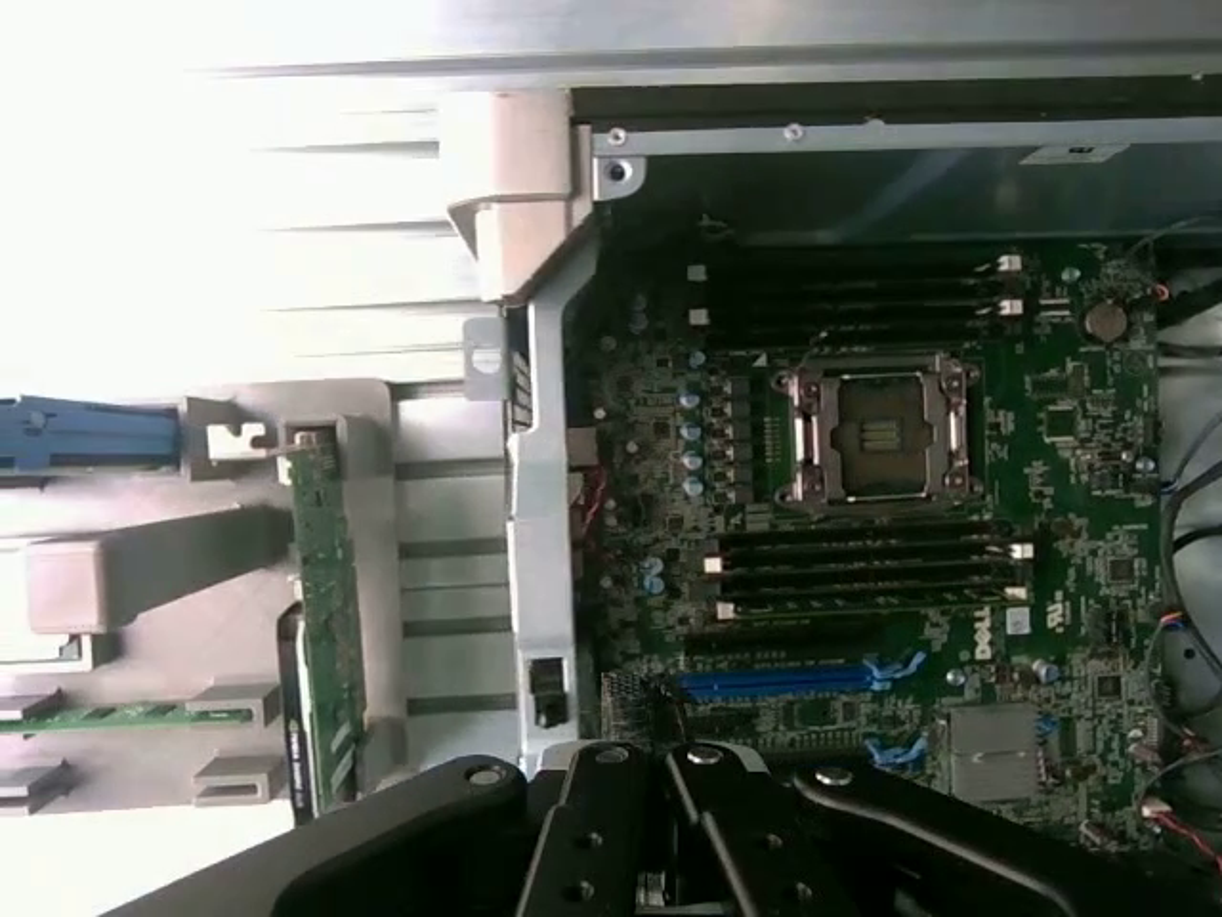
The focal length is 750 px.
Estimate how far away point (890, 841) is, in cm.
9.1
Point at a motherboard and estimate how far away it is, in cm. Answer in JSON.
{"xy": [867, 501], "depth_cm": 36.1}
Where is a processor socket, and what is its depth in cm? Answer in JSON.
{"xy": [881, 421], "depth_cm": 36.1}
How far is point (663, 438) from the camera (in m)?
0.359
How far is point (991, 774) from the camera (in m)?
0.365
